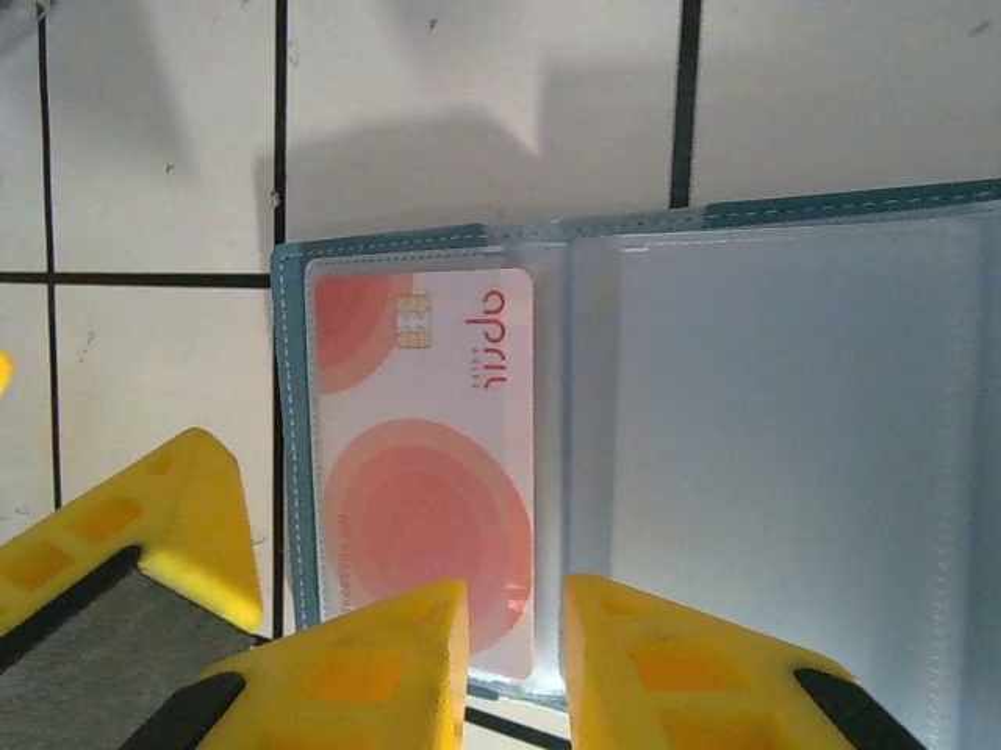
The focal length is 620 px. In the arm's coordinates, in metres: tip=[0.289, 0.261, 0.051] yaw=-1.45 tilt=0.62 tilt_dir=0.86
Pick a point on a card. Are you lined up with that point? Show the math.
Card: pixel (423, 355)
Where the gripper would land if it went straight down: (579, 553)
Gap right in the picture: about -0.034 m
Gap up in the picture: about 0.039 m
Picture right, in the arm's axes = (cos(yaw), sin(yaw)) = (cos(-1.45), sin(-1.45)) = (0.121, -0.993)
Picture up, in the arm's axes = (-sin(yaw), cos(yaw)) = (0.993, 0.121)
Move = gap right * picture right + gap up * picture up = -0.034 * (0.121, -0.993) + 0.039 * (0.993, 0.121) = (0.035, 0.038) m
New position = tip + move = (0.289, 0.261) + (0.035, 0.038) = (0.324, 0.299) m
Distance to move = sqrt(0.035^2 + 0.038^2) = 0.052 m
Lined up (within 0.02 m)? 0.052 >= 0.02, so no
